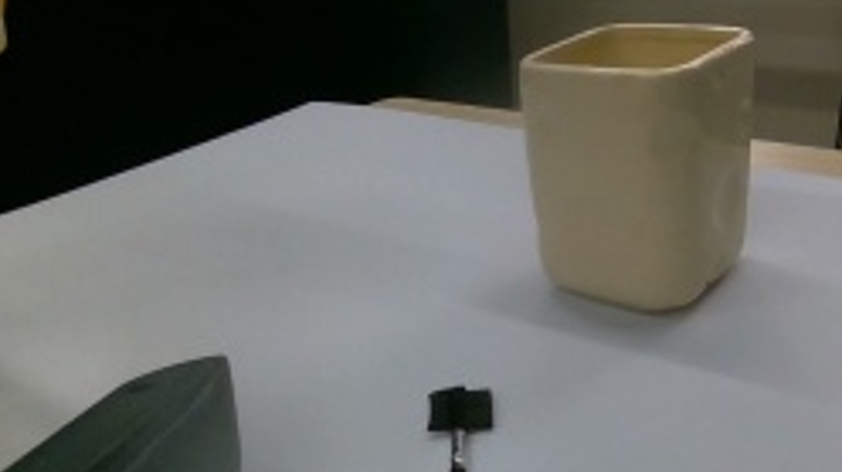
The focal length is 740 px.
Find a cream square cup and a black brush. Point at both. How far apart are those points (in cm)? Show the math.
Cream square cup: at (636, 93), depth: about 28.0 cm
Black brush: at (463, 409), depth: about 29.0 cm
Difference in the image plane: about 13.8 cm
Depth difference = 29.0 - 28.0 = 1.0 cm
Distance = sqrt(difference in the image plane^2 + depth difference^2) = sqrt(13.8^2 + 1.0^2) = 13.8 cm
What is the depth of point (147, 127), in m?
0.940
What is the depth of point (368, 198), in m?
0.500
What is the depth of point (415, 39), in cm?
127.1
